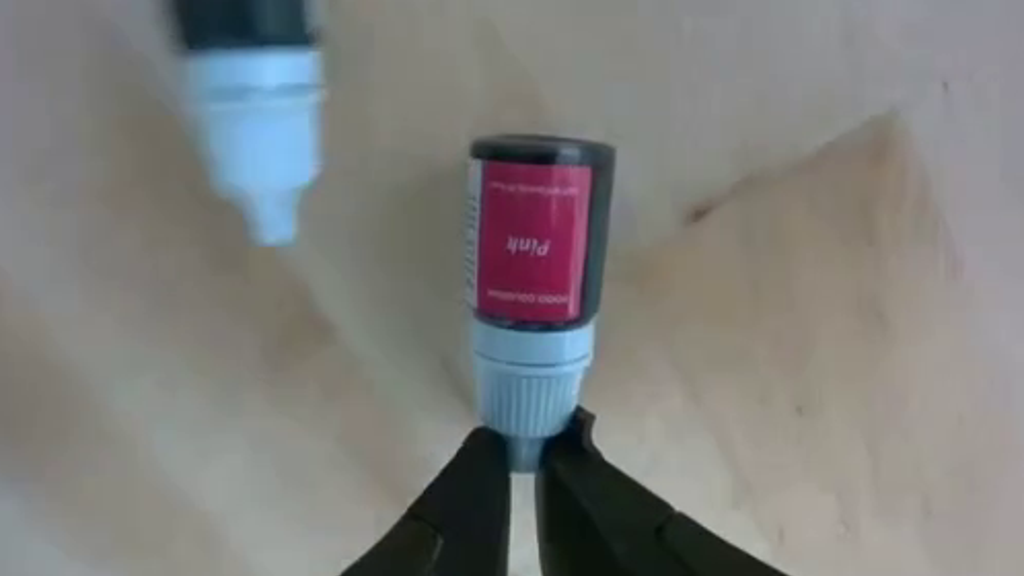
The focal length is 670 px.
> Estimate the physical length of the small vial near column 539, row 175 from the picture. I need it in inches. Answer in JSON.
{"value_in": 1.8}
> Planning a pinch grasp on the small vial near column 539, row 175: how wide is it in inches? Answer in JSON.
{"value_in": 0.7}
